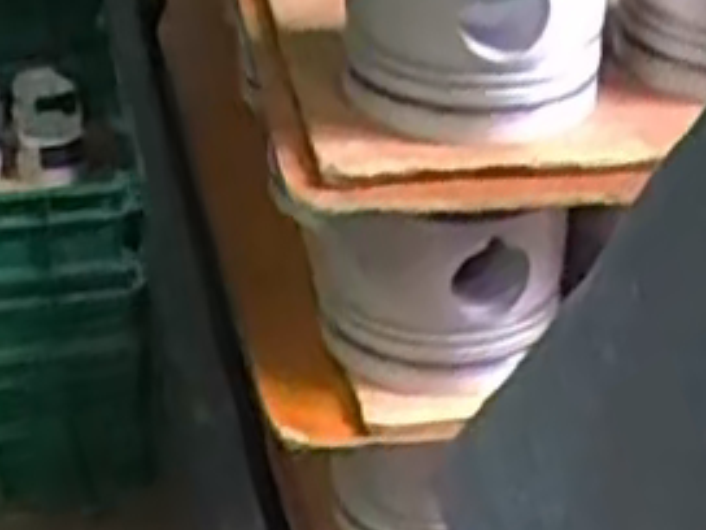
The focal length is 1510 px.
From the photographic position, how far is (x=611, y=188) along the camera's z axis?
1.606 ft

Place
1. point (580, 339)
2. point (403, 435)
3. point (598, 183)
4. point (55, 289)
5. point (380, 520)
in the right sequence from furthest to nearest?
point (55, 289) > point (380, 520) > point (403, 435) > point (598, 183) > point (580, 339)

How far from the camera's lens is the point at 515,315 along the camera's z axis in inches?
21.38

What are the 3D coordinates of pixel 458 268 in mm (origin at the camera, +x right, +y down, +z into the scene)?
(37, 1, 527)

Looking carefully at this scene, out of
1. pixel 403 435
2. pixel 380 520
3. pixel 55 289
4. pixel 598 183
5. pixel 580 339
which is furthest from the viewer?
pixel 55 289

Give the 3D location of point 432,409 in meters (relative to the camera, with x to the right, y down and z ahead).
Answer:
(0.029, 0.052, 0.545)

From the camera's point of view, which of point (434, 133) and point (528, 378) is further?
point (434, 133)

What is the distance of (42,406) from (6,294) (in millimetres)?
156

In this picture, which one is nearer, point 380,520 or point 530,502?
point 530,502

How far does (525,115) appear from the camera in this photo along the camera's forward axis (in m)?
0.505

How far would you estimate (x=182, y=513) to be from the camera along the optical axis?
1.276 meters

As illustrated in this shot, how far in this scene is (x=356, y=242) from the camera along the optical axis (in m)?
0.542

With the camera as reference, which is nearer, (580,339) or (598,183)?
(580,339)

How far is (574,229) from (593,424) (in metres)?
0.239

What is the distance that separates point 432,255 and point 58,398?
1.159 metres

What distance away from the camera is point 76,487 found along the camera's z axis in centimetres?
171.5

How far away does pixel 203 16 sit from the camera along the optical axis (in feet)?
3.042

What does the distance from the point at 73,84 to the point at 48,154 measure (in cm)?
9.3

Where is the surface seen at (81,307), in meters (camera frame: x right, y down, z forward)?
(-0.273, 0.043, 1.557)

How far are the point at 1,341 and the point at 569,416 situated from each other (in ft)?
4.237

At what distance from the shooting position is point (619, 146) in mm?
522

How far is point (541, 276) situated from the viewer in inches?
21.11

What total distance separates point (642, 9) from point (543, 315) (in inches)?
4.54
